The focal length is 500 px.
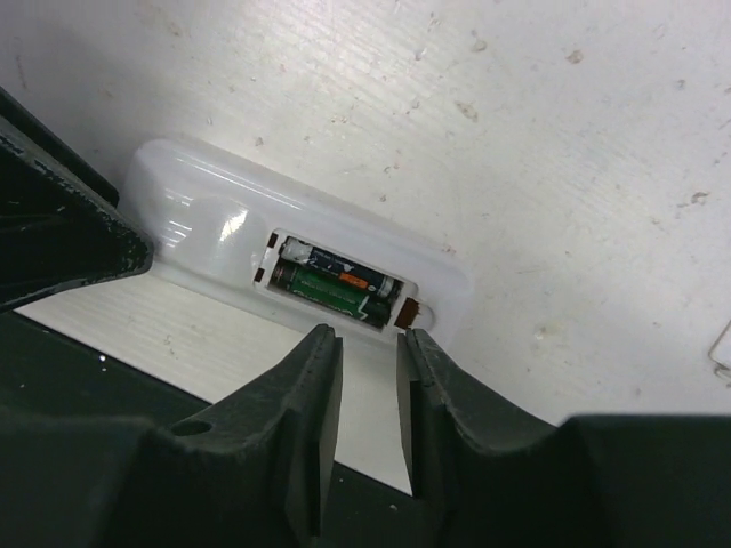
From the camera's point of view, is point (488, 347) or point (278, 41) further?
point (488, 347)

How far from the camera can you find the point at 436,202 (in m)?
0.194

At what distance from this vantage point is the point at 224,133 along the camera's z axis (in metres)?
0.185

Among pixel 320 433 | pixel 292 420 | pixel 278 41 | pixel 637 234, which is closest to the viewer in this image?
pixel 292 420

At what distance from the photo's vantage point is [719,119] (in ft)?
0.620

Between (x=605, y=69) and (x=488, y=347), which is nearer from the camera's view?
(x=605, y=69)

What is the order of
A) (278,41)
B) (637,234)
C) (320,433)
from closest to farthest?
(320,433) < (278,41) < (637,234)

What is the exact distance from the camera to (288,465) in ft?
0.243

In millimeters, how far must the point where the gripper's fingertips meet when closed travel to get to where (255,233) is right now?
56

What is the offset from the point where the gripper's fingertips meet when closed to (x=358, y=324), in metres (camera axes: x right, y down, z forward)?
(-0.003, 0.001, 0.037)

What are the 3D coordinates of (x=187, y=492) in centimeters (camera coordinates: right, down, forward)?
(-1.5, 1.9, 4.3)

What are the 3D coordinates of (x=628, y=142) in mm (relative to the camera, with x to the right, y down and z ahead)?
(103, -52, 190)

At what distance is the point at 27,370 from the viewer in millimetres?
206

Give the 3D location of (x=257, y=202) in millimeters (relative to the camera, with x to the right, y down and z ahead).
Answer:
(-37, -25, 173)

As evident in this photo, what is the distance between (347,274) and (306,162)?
4.6cm

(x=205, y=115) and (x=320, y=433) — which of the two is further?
(x=205, y=115)

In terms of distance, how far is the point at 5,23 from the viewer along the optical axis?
0.571 ft

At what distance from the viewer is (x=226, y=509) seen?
0.054 meters

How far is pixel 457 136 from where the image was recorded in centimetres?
18.8

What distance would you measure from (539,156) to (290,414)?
152mm

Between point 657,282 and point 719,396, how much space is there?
0.066 metres

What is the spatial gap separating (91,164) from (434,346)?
0.148 meters

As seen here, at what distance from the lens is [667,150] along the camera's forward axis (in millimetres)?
191

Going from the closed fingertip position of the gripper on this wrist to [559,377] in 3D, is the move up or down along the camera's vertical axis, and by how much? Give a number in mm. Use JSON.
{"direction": "down", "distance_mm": 27}

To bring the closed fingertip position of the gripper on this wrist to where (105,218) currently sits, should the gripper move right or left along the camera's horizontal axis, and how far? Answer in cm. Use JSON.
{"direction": "left", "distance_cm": 7.6}

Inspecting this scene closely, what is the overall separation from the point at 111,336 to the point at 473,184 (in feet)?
0.519
